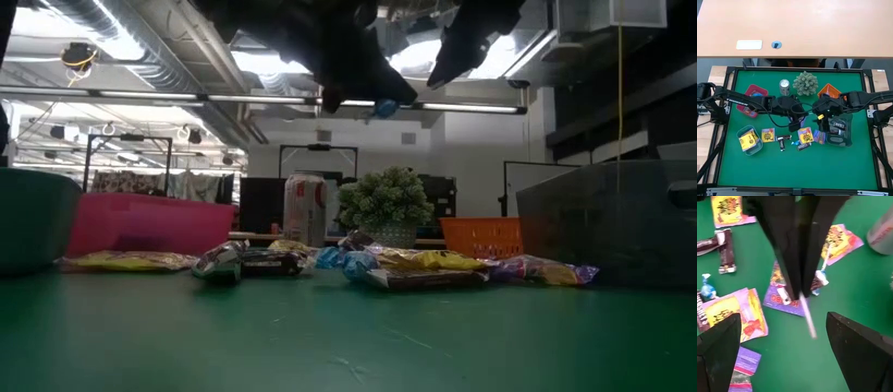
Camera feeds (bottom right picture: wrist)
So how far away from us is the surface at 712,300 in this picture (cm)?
That's 27.3 cm.

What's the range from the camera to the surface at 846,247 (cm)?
Approximately 34.0 cm.

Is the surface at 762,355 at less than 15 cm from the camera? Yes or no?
No

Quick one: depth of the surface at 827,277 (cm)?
Roughly 33.2 cm from the viewpoint.

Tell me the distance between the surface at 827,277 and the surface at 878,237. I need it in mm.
It's about 109 mm.

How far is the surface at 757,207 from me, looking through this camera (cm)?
I'd estimate 11.5 cm.

